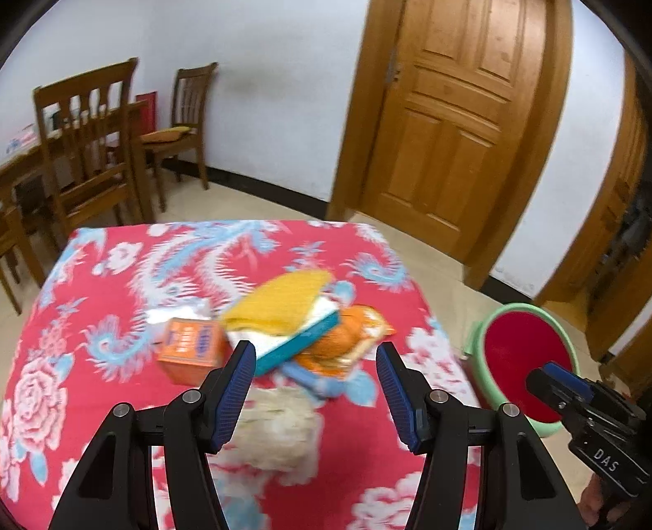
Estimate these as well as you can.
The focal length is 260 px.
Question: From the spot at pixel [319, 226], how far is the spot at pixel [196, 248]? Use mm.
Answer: 201

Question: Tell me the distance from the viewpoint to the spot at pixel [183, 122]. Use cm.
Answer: 139.5

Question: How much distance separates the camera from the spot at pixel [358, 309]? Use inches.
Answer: 9.3

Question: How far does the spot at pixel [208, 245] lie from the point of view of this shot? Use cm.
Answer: 33.7

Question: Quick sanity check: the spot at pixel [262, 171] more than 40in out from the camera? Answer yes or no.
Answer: yes

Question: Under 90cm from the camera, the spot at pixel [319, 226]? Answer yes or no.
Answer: yes

